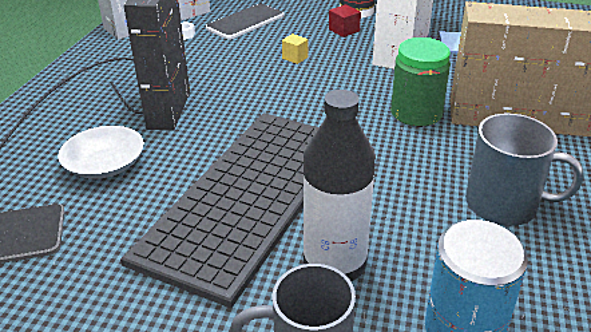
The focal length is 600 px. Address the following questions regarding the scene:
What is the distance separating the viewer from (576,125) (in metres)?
0.801

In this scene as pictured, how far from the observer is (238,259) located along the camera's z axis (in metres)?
0.624

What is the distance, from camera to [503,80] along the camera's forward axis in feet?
2.564

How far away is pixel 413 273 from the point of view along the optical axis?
0.624 m

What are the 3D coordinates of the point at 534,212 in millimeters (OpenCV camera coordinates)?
(273, 53, 676)

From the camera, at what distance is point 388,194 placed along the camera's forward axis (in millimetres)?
721

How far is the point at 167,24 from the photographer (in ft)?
2.537

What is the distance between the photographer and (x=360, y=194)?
1.799 ft

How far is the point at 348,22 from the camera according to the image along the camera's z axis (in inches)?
40.99

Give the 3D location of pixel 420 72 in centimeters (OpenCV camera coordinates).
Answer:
(16.5, -12.2, 77.5)

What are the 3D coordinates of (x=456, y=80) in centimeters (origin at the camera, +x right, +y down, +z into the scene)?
(22.4, -11.7, 81.7)

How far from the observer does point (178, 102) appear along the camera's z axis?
2.772 feet
